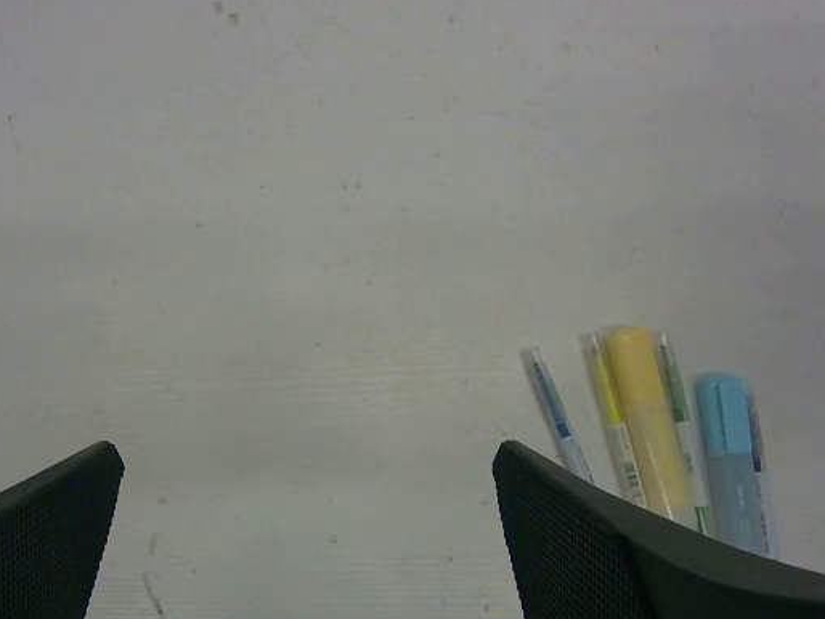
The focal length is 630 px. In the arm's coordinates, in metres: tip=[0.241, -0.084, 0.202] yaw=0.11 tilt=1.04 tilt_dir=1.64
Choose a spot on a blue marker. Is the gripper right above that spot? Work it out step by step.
Blue marker: pixel (732, 459)
Spot straight below the gripper: (289, 498)
Gap right in the image ≈ 0.248 m
Gap up in the image ≈ 0.021 m
Image right, in the arm's axes = (cos(yaw), sin(yaw)) = (cos(0.11), sin(0.11)) = (0.994, 0.110)
Image up, in the arm's axes = (-sin(yaw), cos(yaw)) = (-0.110, 0.994)
Move = gap right · image right + gap up · image up = 0.248 · (0.994, 0.110) + 0.021 · (-0.110, 0.994) = (0.244, 0.048) m
New position = tip + move = (0.241, -0.084) + (0.244, 0.048) = (0.485, -0.036) m
Distance to move = √(0.244² + 0.048²) = 0.249 m
Lined up (within 0.02 m)? 0.249 ≥ 0.02, so no
